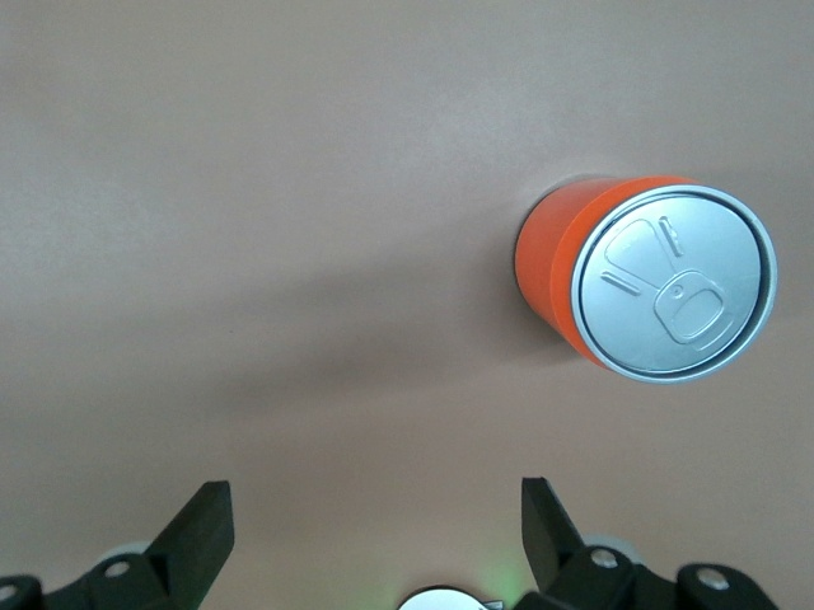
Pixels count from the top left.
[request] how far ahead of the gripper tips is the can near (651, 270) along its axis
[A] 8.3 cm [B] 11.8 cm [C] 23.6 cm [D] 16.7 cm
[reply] C
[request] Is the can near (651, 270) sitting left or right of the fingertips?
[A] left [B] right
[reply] B
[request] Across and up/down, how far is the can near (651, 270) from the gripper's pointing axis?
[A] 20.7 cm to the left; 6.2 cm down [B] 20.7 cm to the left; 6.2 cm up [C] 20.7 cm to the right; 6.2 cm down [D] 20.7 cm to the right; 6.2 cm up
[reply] D
